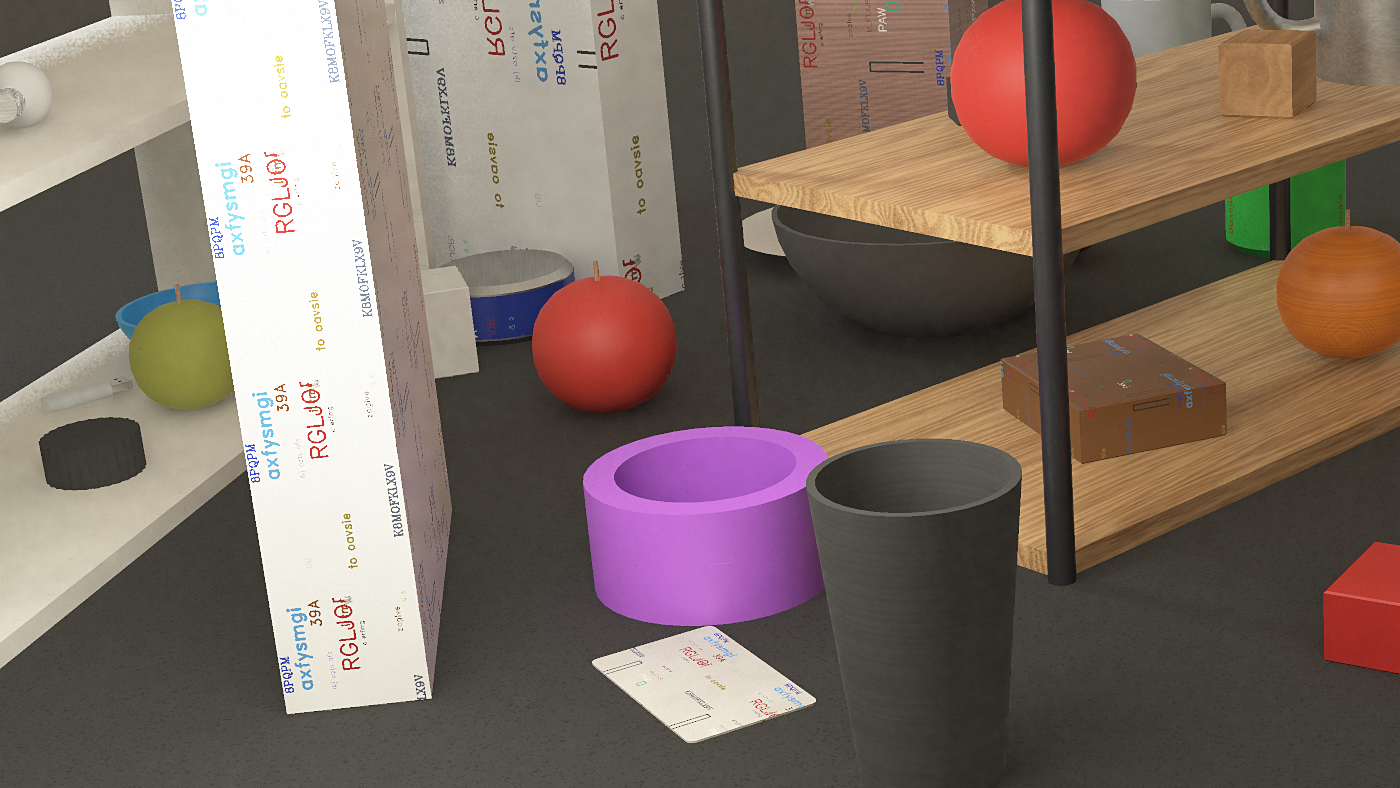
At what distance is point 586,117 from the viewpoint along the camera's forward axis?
4.377 feet

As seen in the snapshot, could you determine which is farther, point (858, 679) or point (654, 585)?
point (654, 585)

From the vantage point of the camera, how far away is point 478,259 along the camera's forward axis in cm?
137.5

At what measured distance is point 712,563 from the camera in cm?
93.0

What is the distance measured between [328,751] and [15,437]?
429 mm

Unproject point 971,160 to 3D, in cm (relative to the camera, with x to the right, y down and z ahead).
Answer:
(11.9, -10.2, 102.9)

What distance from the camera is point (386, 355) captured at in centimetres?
86.2

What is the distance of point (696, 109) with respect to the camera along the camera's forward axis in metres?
1.900

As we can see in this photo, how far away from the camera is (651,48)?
1348mm

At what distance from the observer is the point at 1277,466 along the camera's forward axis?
1.026 m

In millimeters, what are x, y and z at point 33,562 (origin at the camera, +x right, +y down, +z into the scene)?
(-297, 75, 1044)

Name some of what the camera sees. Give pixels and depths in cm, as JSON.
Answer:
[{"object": "card", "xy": [703, 684], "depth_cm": 88.6}, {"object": "cap", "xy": [92, 453], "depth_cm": 112.4}]

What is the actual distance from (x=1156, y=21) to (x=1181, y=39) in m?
0.021

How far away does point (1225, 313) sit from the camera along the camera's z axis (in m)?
1.230

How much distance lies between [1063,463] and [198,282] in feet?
2.237

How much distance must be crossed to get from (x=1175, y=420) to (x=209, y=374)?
492 millimetres

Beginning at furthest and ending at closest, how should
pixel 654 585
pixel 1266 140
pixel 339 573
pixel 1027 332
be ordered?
pixel 1027 332, pixel 1266 140, pixel 654 585, pixel 339 573
